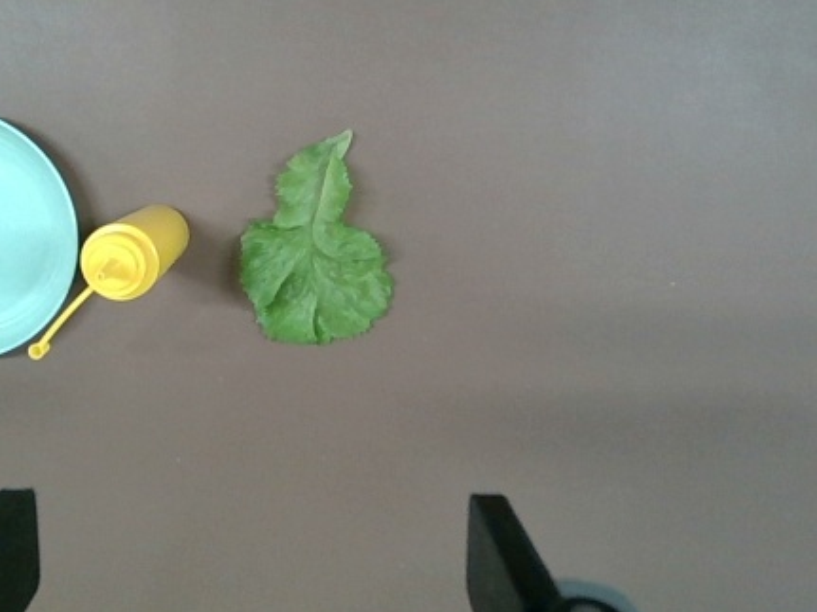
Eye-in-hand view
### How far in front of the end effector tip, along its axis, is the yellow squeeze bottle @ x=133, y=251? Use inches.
10.9 in

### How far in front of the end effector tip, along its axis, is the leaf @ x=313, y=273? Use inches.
16.2 in

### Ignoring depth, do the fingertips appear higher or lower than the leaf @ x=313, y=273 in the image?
Lower

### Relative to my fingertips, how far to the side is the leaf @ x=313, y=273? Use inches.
0.7 in right

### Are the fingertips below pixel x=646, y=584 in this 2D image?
No

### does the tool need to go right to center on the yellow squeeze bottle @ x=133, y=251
No

